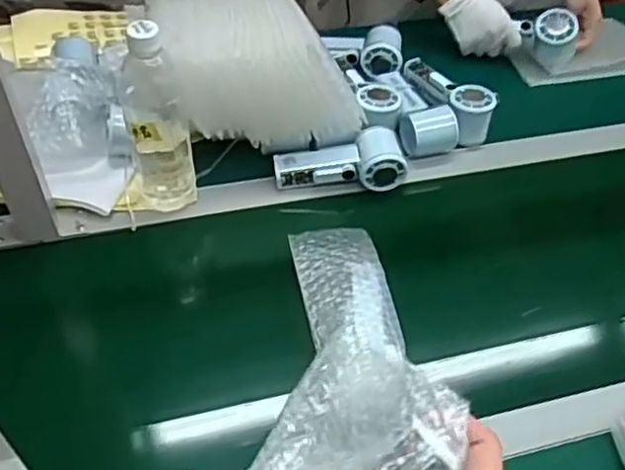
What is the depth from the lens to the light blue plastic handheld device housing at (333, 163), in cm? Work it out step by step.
Opposite edges: (277, 187), (402, 151)
Actual size across the view ~ 15.4 cm
Size in pixels = sqrt((402 - 277)**2 + (187 - 151)**2) = 130 px
Focal length ~ 660 px
Distance = focal length * actual size / size in pixels = 660 * 15.4 / 130 = 78.2 cm
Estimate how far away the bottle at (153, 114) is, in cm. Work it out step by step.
Opposite edges: (132, 21), (176, 210)
Actual size across the view ~ 20.2 cm
Size in pixels = sqrt((176 - 132)**2 + (210 - 21)**2) = 194 px
Distance = focal length * actual size / size in pixels = 660 * 20.2 / 194 = 68.7 cm
